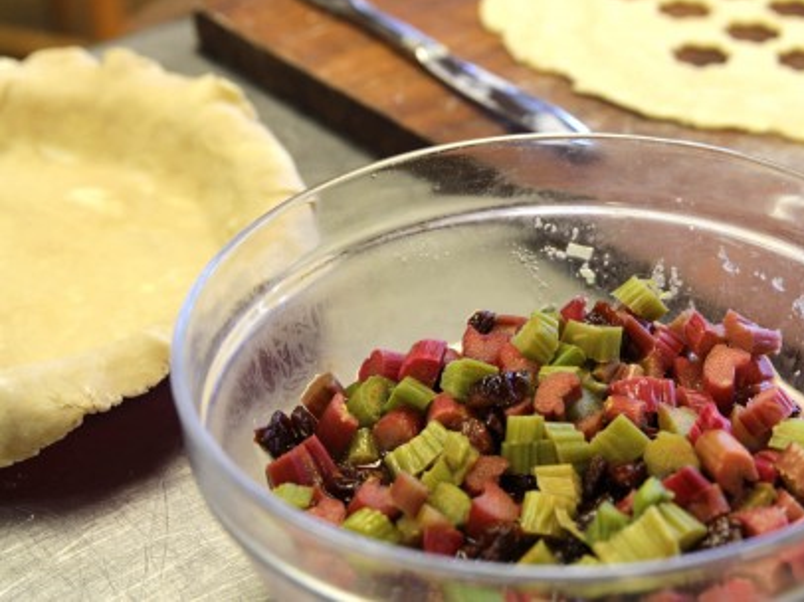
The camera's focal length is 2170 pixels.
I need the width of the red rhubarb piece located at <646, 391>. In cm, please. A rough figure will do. 1 cm
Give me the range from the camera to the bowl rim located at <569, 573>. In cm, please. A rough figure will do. 60 cm
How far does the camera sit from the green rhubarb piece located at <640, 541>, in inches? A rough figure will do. 25 in
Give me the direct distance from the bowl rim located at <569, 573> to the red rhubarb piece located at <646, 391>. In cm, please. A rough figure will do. 13 cm
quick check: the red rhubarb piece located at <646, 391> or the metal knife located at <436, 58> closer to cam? The red rhubarb piece
